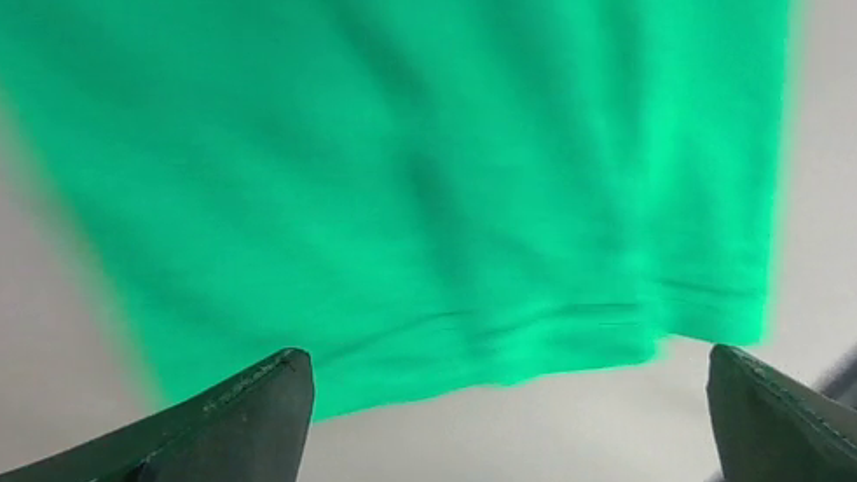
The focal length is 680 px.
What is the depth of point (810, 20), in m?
0.18
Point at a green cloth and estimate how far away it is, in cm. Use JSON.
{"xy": [426, 123], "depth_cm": 18.3}
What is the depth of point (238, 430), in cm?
11.0
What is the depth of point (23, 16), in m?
0.16
